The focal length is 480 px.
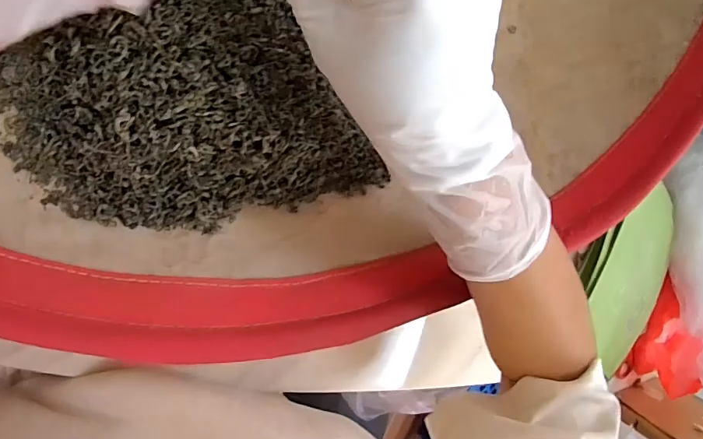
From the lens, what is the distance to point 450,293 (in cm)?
30.2

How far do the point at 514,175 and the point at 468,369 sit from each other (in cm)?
29.2

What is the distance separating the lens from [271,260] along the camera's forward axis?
0.893ft

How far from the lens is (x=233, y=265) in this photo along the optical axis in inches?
10.27

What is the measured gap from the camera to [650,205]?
51.5 centimetres

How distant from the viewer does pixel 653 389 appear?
83.9 centimetres

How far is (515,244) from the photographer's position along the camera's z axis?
221 millimetres

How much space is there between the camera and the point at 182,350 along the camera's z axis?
0.754 ft

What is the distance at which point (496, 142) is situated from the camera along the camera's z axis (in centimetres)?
18.7

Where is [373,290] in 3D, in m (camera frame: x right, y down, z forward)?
(0.014, 0.041, 0.282)

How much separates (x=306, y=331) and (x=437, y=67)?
0.167 meters

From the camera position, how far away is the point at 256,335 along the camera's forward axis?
248 millimetres

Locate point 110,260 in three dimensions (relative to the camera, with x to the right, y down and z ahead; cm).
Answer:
(-12.3, 2.2, 22.4)

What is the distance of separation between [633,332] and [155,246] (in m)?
0.629

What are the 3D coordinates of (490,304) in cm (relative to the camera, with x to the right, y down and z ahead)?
(8.3, 4.9, 27.1)
